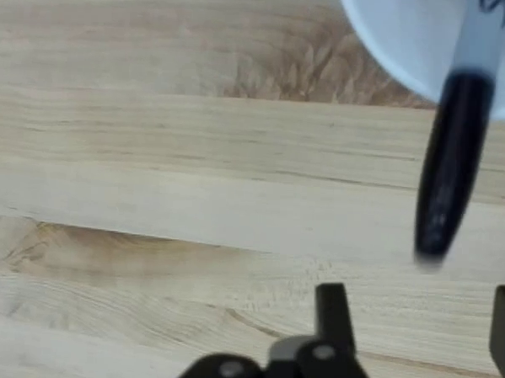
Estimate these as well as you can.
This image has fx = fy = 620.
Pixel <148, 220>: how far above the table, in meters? 0.000m
